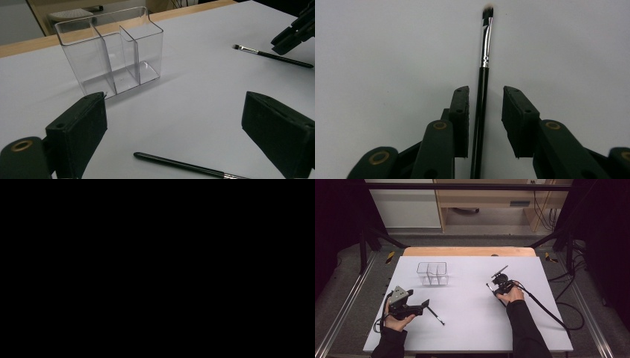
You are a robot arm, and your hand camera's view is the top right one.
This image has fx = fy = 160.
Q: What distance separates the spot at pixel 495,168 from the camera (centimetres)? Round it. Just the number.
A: 12
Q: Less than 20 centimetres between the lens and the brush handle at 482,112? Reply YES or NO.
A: YES
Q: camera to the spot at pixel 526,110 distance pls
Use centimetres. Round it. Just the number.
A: 7
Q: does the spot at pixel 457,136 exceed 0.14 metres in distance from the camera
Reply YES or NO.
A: NO
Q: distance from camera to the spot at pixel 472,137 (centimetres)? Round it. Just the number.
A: 13
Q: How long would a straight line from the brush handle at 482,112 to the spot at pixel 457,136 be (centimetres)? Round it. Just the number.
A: 5
